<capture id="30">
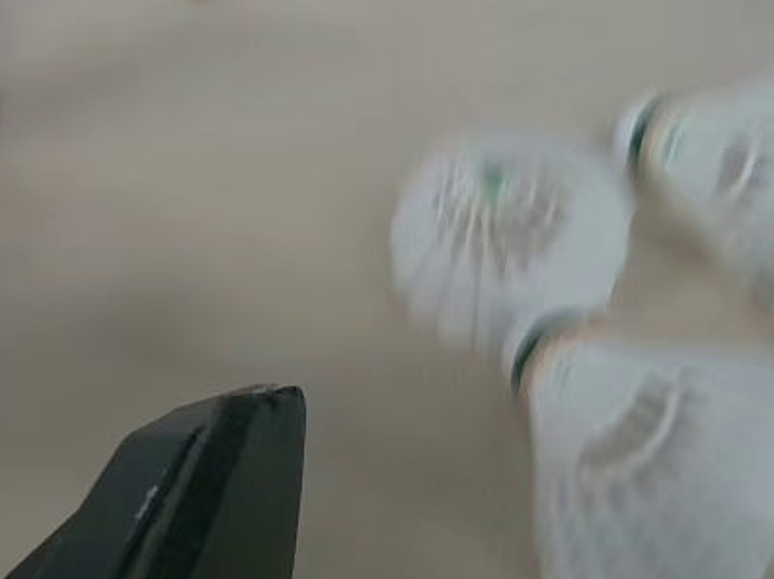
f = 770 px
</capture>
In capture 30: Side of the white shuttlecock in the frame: right.
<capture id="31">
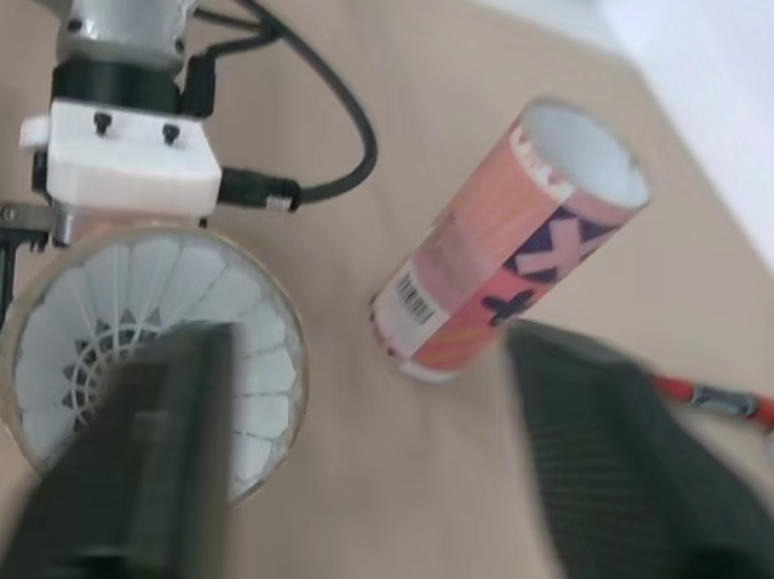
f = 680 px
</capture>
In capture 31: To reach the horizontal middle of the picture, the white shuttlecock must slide right.
